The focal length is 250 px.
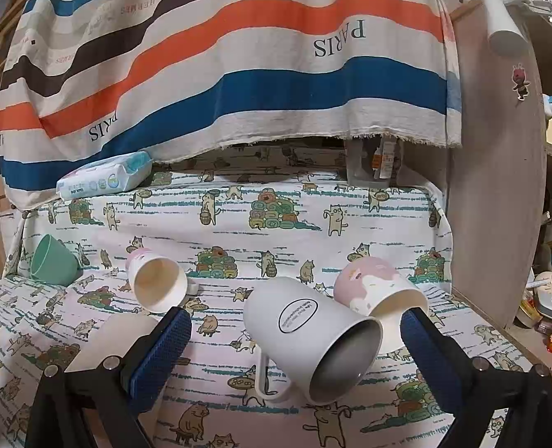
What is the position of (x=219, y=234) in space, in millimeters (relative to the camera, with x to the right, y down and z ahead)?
(-90, 16, 402)

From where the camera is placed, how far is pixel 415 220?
1.303ft

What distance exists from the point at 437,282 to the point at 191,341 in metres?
0.415

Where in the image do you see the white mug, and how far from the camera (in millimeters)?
(313, 339), 163 millimeters

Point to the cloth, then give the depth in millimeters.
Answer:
(255,444), 133 millimeters

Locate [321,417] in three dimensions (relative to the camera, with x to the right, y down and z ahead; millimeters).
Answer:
(33, 156, 158)

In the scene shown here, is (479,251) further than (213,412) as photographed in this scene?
Yes

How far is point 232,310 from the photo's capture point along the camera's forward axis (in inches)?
12.83

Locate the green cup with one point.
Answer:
(54, 261)

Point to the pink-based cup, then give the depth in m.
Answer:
(157, 284), 0.339 m

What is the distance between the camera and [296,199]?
0.393 metres

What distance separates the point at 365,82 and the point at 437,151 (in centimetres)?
21.2

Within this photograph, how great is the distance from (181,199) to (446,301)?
0.454 metres

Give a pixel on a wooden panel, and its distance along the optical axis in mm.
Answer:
[499,205], 249 mm

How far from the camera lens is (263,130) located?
0.353 metres

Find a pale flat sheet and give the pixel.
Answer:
(111,339)

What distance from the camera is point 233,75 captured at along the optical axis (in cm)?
32.6

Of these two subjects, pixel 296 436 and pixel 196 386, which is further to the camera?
pixel 196 386

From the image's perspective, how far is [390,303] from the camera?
0.252 m

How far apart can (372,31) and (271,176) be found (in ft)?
1.025

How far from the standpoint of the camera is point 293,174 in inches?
18.77

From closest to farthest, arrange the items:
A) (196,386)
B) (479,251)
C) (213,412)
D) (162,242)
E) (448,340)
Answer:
1. (448,340)
2. (213,412)
3. (196,386)
4. (479,251)
5. (162,242)

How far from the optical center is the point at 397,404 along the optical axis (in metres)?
0.160
